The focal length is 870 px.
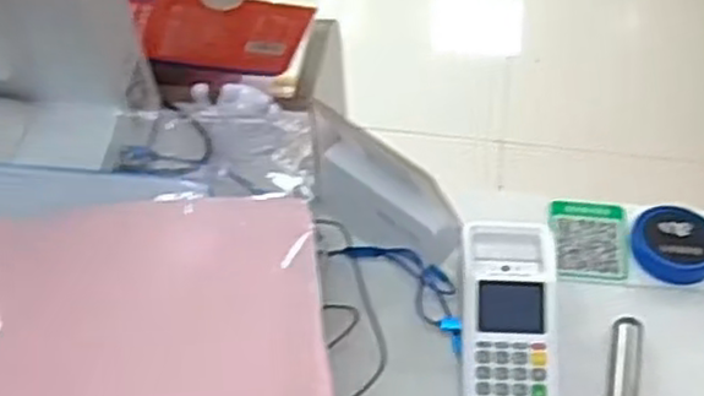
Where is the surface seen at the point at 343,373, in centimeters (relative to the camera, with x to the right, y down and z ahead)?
(-0.7, 13.6, 67.7)

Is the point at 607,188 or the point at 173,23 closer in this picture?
the point at 173,23

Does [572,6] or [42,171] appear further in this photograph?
[572,6]

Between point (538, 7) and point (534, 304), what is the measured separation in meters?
2.220

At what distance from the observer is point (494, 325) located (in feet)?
2.179

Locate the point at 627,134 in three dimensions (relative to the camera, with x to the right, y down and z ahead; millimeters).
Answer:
(799, -186, 2495)

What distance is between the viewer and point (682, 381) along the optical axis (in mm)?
683

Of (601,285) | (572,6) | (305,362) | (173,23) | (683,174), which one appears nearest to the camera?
(305,362)

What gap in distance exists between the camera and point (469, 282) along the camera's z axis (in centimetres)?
67.6

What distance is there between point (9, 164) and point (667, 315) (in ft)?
1.660

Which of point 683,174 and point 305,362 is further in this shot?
point 683,174

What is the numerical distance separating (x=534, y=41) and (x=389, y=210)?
86.12 inches

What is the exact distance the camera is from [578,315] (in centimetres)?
70.6

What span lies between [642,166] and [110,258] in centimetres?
132.6

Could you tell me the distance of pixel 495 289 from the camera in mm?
673

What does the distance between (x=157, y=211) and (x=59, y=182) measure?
0.072m

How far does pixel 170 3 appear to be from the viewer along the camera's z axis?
2.095ft

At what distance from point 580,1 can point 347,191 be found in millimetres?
2049

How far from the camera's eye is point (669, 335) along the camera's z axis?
69.5 cm

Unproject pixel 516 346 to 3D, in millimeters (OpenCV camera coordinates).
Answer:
(126, 114, 658)

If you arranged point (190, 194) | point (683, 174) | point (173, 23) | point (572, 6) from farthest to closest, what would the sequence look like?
point (572, 6), point (683, 174), point (173, 23), point (190, 194)

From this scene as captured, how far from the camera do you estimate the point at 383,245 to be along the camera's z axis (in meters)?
0.718

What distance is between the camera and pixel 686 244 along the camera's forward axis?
0.715 m
